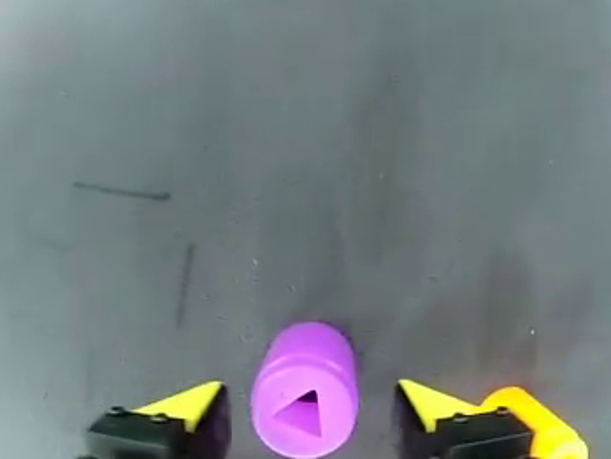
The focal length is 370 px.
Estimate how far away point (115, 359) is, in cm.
14.8
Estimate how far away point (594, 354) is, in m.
0.139
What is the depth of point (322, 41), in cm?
14.6
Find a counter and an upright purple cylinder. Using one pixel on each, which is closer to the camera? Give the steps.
Counter: pixel (309, 109), depth ≈ 14.6 cm
Upright purple cylinder: pixel (302, 391), depth ≈ 10.0 cm
Compare the depths: 10.0 < 14.6
Closer to the camera: upright purple cylinder
